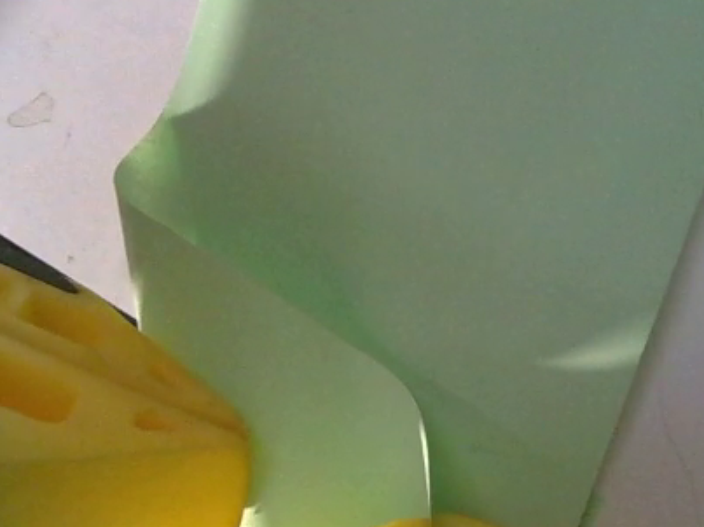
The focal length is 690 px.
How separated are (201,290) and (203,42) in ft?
0.154

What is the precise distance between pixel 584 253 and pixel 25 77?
0.434ft

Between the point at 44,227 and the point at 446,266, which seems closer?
the point at 446,266

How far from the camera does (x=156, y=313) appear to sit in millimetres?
127

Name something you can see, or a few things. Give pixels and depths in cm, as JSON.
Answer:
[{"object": "sheet", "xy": [503, 138], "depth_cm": 9.7}]

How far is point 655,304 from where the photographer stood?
83 millimetres

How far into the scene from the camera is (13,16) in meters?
0.168

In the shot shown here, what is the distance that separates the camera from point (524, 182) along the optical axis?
95mm

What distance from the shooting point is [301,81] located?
0.119 meters

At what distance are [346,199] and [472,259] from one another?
0.024m

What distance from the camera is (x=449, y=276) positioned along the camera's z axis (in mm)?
99

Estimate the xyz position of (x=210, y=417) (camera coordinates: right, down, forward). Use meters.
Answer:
(-0.018, 0.020, 0.092)

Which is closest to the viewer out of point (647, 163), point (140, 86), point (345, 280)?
point (647, 163)

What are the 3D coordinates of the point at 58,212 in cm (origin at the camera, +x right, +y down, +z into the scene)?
(-6.0, -1.0, 14.9)

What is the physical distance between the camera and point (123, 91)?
0.470 feet

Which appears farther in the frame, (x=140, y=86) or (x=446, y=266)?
(x=140, y=86)

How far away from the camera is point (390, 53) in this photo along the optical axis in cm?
11.0

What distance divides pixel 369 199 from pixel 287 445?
0.040 meters
